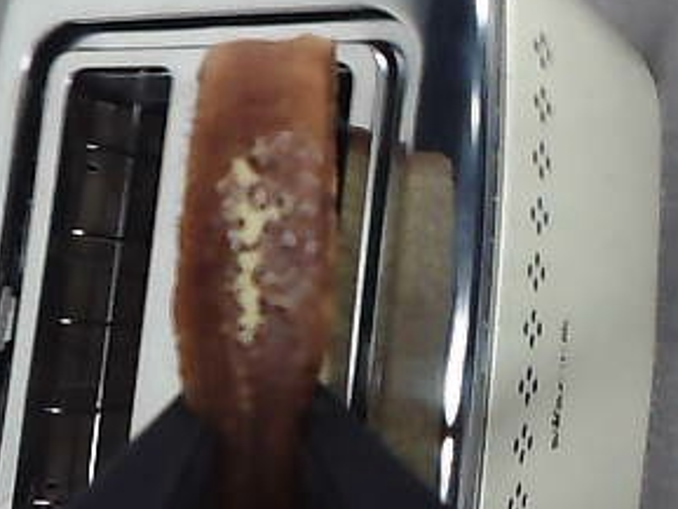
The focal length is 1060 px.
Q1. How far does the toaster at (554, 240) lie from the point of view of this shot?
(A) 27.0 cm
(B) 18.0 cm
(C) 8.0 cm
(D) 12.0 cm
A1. (A)

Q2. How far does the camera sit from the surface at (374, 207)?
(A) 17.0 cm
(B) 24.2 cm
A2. (B)

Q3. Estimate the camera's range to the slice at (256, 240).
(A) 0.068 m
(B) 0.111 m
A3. (B)

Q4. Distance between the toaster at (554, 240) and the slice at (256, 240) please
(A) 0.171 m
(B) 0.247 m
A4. (A)

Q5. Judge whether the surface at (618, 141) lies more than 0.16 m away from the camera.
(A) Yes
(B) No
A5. (A)

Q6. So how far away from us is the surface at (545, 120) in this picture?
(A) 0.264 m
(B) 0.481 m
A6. (A)

